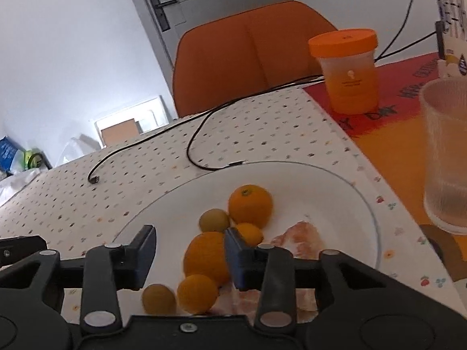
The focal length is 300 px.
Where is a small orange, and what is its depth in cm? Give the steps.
Location: (197, 294)
Edge pixels: (176, 294), (219, 294)
Size in the image = 219 − 176 = 43 px
True size ≈ 2.7 cm
Depth = focal length × true size / size in the image = 300 × 2.7 / 43 = 18.8 cm
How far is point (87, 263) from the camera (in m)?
0.082
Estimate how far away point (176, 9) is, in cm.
154.7
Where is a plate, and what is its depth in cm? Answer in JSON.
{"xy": [353, 195], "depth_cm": 19.0}
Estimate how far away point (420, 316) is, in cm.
4.6
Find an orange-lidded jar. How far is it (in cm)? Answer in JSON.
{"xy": [347, 73], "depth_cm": 34.0}
